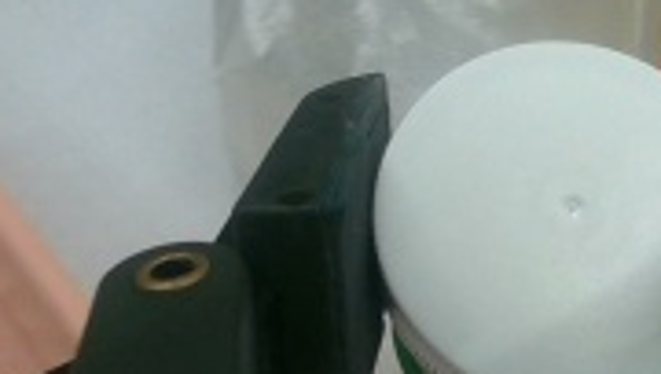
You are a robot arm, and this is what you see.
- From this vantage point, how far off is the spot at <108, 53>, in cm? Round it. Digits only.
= 36
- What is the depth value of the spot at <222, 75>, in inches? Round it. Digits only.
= 10
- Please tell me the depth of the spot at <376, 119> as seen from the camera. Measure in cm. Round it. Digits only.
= 10
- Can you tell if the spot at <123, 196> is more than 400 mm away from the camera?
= nope
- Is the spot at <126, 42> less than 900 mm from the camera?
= yep
